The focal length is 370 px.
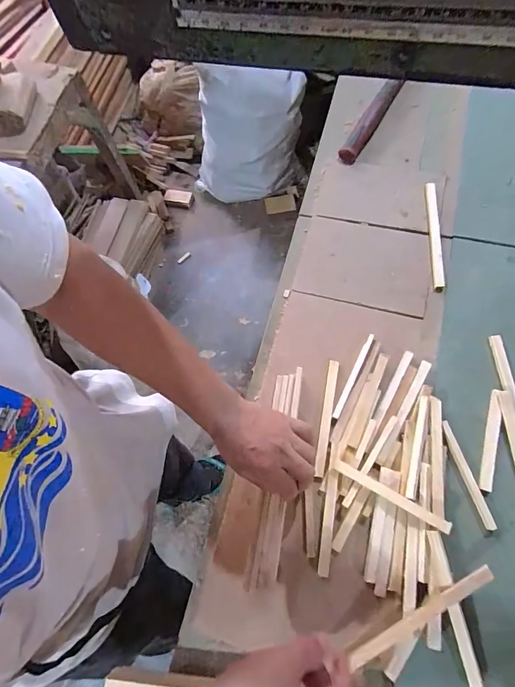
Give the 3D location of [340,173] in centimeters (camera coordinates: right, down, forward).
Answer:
(15.1, -31.1, 68.2)

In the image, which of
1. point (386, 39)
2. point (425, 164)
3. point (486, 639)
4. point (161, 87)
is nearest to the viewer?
point (386, 39)

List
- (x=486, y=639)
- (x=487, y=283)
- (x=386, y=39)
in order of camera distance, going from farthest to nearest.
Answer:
(x=487, y=283) → (x=486, y=639) → (x=386, y=39)

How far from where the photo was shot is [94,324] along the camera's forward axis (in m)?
0.396

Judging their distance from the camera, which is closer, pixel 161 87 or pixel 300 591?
pixel 300 591

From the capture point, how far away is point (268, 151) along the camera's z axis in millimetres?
1347

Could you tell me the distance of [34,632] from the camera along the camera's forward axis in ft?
0.937

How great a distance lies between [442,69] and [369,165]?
1.803 ft

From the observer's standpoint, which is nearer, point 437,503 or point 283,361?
point 437,503

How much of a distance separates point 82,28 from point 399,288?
0.507m

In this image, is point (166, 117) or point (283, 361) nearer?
point (283, 361)

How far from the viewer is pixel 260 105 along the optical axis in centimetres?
120.9

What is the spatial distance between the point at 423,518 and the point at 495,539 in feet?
0.336

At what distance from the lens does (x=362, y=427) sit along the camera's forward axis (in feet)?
1.704

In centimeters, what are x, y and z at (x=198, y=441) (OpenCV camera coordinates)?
(-20.4, 34.1, 130.2)

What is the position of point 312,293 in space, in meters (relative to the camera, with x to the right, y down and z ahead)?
(0.090, -0.081, 0.610)

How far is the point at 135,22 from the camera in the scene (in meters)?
0.195

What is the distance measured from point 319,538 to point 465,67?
492mm

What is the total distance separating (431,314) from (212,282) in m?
1.078

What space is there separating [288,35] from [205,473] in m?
1.250

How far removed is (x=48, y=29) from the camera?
1.564m

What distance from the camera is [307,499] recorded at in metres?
0.516

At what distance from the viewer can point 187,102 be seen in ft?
5.278
